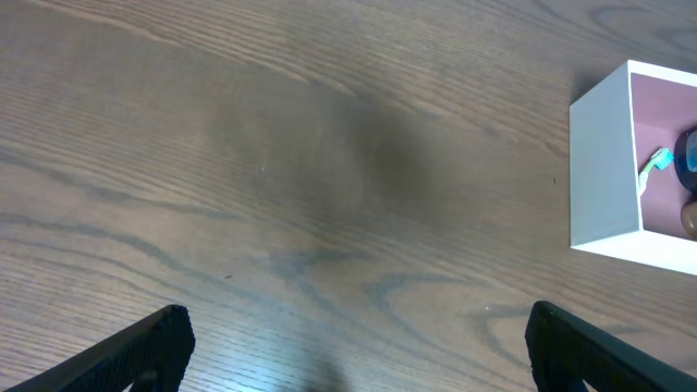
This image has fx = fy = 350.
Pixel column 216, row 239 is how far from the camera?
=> 35.6 centimeters.
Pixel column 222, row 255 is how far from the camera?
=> 35.2 centimeters.
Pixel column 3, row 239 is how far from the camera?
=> 33.3 centimeters.
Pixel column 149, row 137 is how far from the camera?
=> 37.9 centimeters.
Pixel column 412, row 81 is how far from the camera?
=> 43.9 centimeters.
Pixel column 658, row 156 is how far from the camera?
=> 43.3 centimeters.
